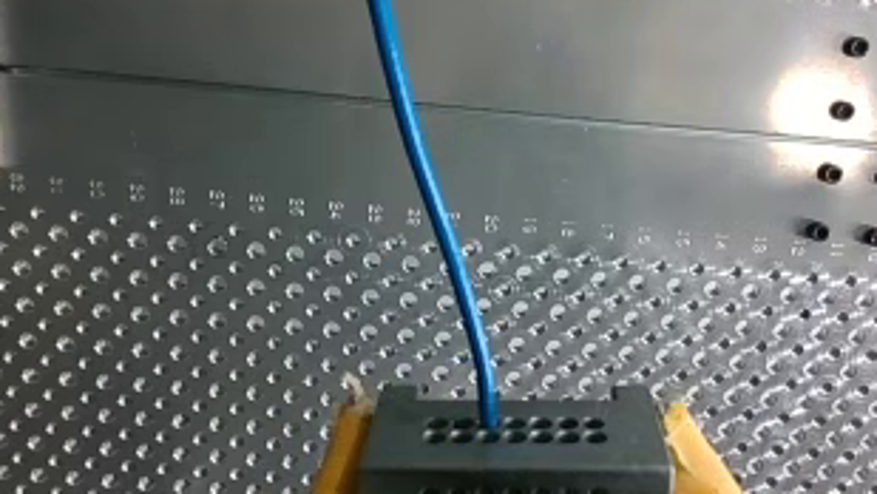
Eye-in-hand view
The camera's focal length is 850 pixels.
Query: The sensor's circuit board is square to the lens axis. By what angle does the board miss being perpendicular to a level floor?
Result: approximately 76 deg
